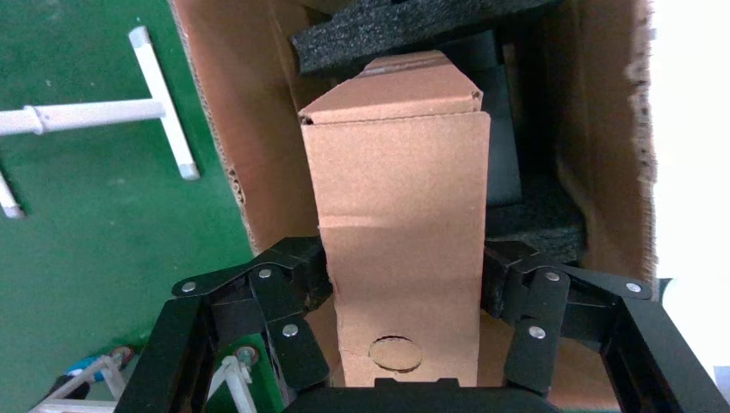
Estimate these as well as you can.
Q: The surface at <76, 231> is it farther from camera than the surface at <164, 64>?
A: yes
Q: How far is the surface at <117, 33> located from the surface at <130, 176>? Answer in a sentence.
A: The distance of the surface at <117, 33> from the surface at <130, 176> is about 35.6 cm.
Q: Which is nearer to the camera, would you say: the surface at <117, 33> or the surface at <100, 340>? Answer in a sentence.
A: In the depth comparison of the surface at <117, 33> and the surface at <100, 340>, the closer one is the surface at <117, 33>.
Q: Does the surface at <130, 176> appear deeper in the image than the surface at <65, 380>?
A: no
